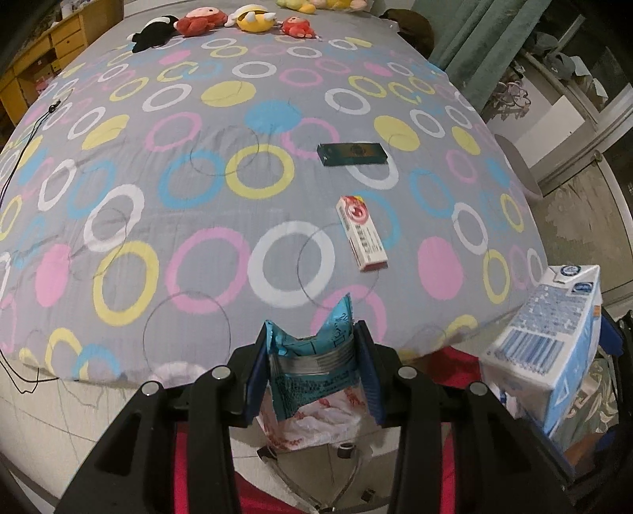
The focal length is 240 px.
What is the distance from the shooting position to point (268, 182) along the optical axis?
32.3 centimetres

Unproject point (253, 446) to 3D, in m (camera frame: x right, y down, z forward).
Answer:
(-0.180, 0.534, 0.557)

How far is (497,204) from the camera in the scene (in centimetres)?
45.0

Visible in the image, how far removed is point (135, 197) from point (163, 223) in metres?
0.07

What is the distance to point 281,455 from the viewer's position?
56.3 centimetres

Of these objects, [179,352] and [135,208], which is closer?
[179,352]

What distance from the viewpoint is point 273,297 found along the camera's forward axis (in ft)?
0.88

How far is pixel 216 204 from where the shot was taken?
292 mm

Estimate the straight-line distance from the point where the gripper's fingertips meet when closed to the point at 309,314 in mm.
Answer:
144

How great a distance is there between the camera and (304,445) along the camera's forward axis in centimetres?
40.9

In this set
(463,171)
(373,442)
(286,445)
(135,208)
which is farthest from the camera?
(373,442)

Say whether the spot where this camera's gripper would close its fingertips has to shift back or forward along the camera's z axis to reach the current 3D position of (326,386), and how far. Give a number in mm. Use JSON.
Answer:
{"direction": "back", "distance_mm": 32}

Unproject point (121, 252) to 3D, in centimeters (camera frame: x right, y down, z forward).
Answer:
(-24.7, -1.8, 23.9)

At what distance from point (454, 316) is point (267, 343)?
1.079ft

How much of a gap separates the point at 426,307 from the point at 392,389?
277 millimetres

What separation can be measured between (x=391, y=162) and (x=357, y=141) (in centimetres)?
7.2

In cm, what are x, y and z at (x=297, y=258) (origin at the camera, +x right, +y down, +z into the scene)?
(-2.0, -0.8, 29.2)

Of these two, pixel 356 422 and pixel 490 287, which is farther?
pixel 356 422

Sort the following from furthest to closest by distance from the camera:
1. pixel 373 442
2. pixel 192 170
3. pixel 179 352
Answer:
pixel 373 442, pixel 192 170, pixel 179 352

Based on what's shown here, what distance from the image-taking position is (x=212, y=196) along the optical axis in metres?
0.29

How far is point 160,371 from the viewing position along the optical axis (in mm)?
213

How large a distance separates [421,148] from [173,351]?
555 millimetres

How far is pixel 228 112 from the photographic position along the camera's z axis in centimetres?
35.4

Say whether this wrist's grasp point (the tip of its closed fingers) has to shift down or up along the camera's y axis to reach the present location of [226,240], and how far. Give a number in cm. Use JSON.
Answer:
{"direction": "up", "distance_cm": 6.6}

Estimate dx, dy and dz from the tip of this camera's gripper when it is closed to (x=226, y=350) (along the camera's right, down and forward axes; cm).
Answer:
(-9.6, 5.8, 11.1)

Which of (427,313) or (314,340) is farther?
(427,313)

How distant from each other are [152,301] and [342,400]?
0.49 meters
